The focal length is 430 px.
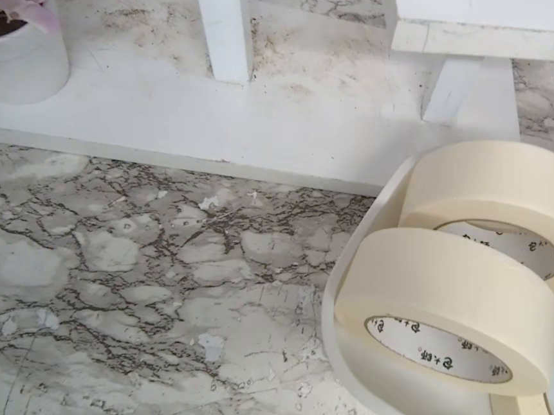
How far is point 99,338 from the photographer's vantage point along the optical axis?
0.286m

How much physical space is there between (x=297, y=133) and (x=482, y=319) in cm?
19.4

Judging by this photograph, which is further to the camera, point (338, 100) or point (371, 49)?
point (371, 49)

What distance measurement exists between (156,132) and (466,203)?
0.702 feet

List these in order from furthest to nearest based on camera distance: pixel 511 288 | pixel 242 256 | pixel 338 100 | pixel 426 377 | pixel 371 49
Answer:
pixel 371 49
pixel 338 100
pixel 242 256
pixel 426 377
pixel 511 288

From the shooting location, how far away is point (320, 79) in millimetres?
344

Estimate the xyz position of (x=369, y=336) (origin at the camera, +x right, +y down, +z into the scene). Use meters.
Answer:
(0.049, 0.063, 0.220)

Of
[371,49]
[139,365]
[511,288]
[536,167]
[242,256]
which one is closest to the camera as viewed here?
[511,288]

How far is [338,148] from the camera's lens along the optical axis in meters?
0.317

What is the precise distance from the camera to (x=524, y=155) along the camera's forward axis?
0.197 meters

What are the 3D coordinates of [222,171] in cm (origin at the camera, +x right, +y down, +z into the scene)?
(-3.3, -2.3, 32.4)

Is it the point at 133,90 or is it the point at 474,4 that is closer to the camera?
the point at 474,4

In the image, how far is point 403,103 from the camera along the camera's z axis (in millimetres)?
333

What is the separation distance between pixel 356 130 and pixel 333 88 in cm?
4.0

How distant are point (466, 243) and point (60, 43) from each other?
27.3 centimetres

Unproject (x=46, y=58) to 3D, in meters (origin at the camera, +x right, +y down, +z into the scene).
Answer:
(-0.129, -0.083, 0.307)

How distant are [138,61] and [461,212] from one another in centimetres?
25.5

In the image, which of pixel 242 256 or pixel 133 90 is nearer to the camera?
pixel 242 256

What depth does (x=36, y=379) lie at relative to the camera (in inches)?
10.97

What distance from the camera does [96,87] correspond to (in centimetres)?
34.0

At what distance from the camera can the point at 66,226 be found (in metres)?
0.316

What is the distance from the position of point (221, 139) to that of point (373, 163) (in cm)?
10.7

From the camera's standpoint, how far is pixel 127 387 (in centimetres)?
27.4
